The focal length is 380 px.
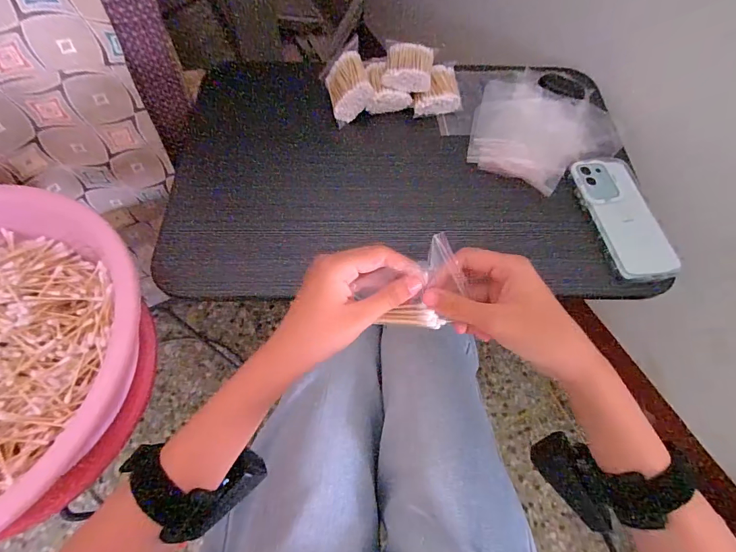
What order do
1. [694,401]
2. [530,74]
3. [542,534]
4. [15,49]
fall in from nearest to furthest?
[15,49] → [530,74] → [694,401] → [542,534]

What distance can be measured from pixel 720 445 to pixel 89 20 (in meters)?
1.025

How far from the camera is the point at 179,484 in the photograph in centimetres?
24.2

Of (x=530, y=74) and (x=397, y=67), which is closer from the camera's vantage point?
(x=397, y=67)

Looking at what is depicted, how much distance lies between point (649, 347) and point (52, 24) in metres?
0.953

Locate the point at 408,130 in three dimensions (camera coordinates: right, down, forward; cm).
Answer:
(5.8, -20.5, 53.2)

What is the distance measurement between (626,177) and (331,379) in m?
0.433

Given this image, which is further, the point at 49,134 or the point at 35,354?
the point at 49,134

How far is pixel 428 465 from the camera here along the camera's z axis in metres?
0.347

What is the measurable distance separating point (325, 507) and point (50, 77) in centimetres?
52.1

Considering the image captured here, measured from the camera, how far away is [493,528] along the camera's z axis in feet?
1.098

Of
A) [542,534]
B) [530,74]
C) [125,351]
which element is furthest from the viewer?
[542,534]

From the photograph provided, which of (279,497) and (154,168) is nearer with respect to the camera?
(279,497)

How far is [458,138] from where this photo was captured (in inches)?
19.66

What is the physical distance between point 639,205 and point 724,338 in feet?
0.992

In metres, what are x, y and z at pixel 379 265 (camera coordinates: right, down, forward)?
(0.009, -0.007, 0.278)

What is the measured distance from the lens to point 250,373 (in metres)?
0.264

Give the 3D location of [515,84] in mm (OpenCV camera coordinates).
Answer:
(210, -271, 534)

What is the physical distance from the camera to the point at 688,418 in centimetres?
64.5

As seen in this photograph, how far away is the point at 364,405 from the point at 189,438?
188 millimetres

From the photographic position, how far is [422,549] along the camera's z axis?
341 mm

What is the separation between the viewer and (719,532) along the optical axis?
0.805ft

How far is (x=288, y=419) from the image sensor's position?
38.5cm
